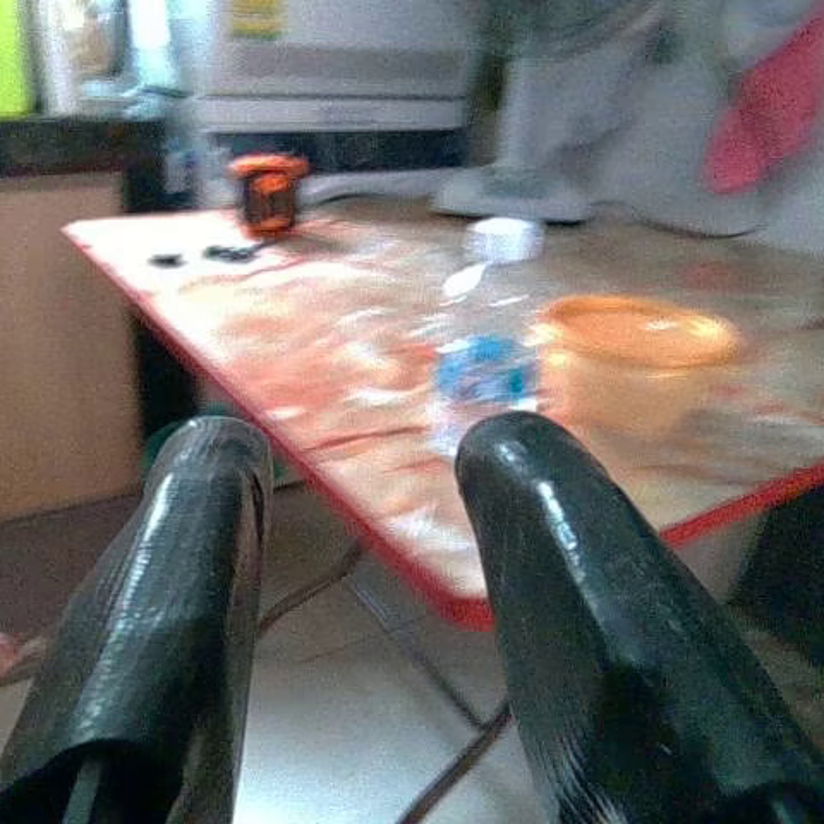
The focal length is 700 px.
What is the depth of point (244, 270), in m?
0.76
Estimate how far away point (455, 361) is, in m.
0.40
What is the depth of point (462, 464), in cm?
10.5
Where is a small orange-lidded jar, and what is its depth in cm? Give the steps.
Pixel: (270, 189)
Edge pixels: (268, 153), (268, 237)
Apparent size = 237 - 153 = 84 px
Physical size ≈ 10.3 cm
Depth = focal length * physical size / apparent size = 700 * 10.3 / 84 = 85.8 cm
